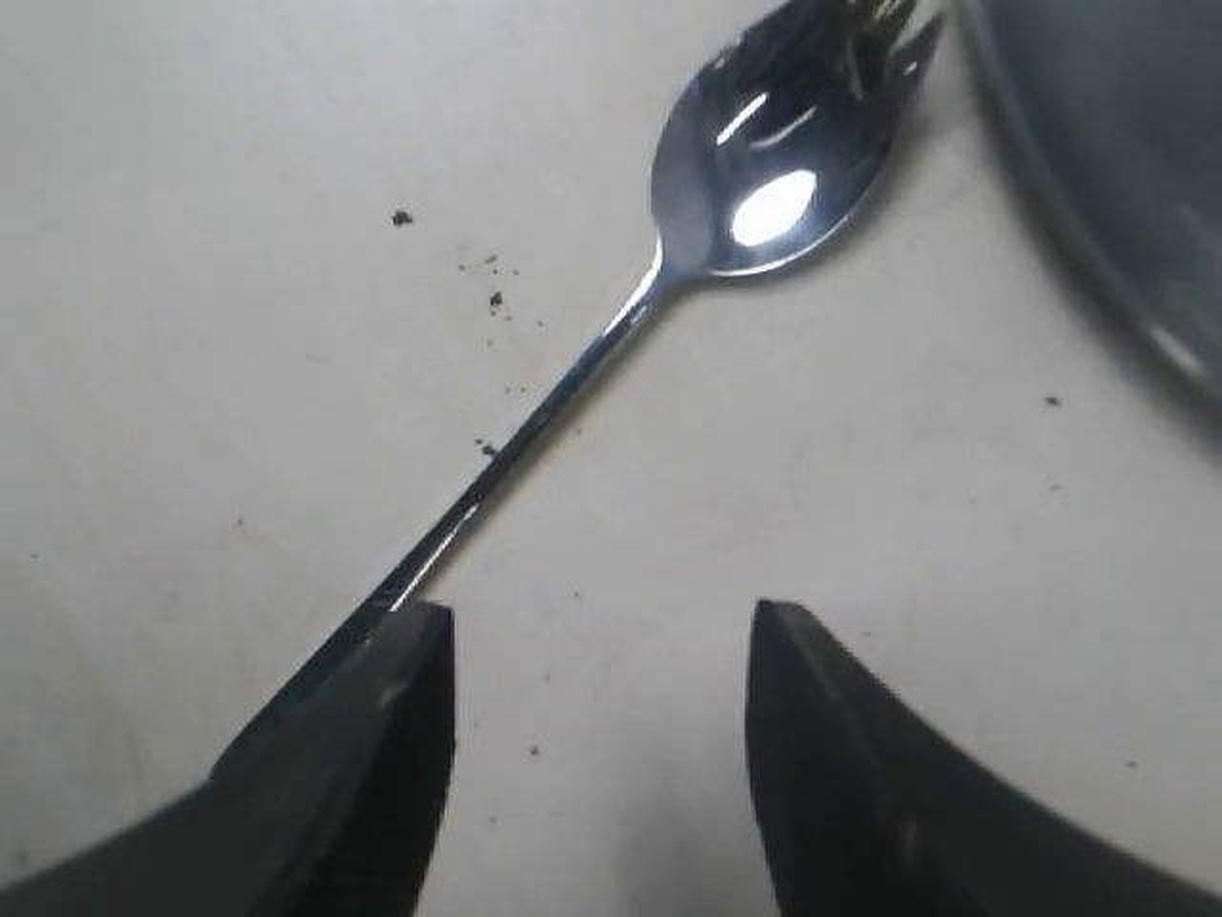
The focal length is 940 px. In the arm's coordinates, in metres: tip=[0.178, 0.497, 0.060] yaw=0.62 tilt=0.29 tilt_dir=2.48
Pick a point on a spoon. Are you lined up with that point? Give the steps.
Spoon: at (764, 172)
Spot straight below the gripper: (627, 555)
Gap right in the image: about 0.025 m
Gap up in the image: about 0.074 m
Image right, in the arm's axes = (cos(yaw), sin(yaw)) = (cos(0.62), sin(0.62)) = (0.814, 0.581)
Image up, in the arm's axes = (-sin(yaw), cos(yaw)) = (-0.581, 0.814)
Move = gap right * image right + gap up * image up = 0.025 * (0.814, 0.581) + 0.074 * (-0.581, 0.814) = (-0.023, 0.075) m
Goal = tip + move = (0.178, 0.497) + (-0.023, 0.075) = (0.155, 0.572) m
Length of the move = sqrt((-0.023)^2 + 0.075^2) = 0.078 m
Lined up (within 0.02 m)? 0.078 >= 0.02, so no
